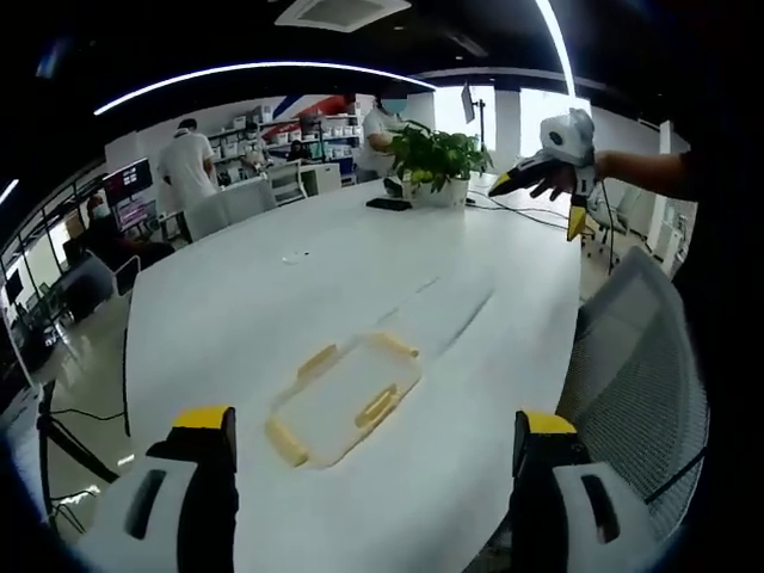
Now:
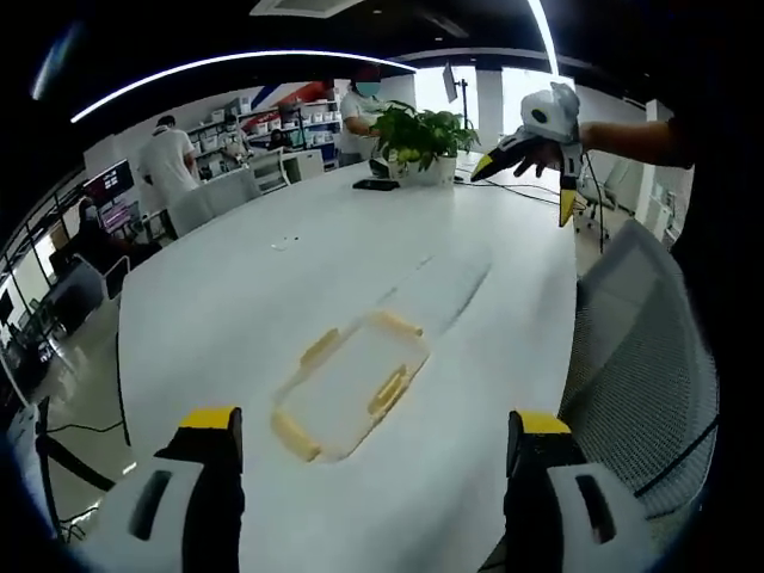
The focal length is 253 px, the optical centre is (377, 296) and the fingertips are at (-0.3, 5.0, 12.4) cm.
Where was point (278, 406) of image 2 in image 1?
[274, 412]
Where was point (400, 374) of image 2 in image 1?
[390, 392]
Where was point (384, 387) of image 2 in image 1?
[373, 404]
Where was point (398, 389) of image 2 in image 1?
[386, 407]
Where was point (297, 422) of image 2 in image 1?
[289, 429]
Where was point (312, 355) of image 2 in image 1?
[309, 367]
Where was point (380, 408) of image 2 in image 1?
[368, 423]
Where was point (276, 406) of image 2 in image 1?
[272, 412]
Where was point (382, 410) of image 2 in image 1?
[370, 424]
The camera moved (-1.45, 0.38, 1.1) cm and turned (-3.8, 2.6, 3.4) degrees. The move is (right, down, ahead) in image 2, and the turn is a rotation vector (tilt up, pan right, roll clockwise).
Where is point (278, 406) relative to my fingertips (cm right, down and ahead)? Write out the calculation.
Same point in image 1: (274, 412)
Lens distortion: too large to triangulate
Depth by eye ≈ 24.7 cm
Right of the camera ≈ -11.0 cm
Down from the camera ≈ 12.3 cm
Offset = (right, down, depth) - fingertips = (-11.0, 12.3, 24.7) - (-0.3, 5.0, 12.4) = (-10.7, 7.3, 12.3) cm
Between the fingers? no
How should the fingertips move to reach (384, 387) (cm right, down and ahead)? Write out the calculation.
Same point in image 1: (373, 404)
Lens distortion: small
With the camera's turn undone = (373, 404) rotated by (3.8, -2.6, -3.4) degrees = (368, 385)
Disparity in x = 368 - 384 = -16 px
Pixels from centre = 368 - 377 = -9 px
Depth = (focal length × move right - pixels from centre × move ahead) / disparity = (253 × (-1.45) - (-9) × 1.1) / (-16) = (-366.85 - (-9.9)) / (-16) = -356.95 / (-16) = 22.3 cm
Right of the camera ≈ 0.7 cm
Down from the camera ≈ 8.4 cm
Offset = (right, down, depth) - fingertips = (0.7, 8.4, 22.3) - (-0.3, 5.0, 12.4) = (1.0, 3.4, 9.9) cm
Between the fingers? no
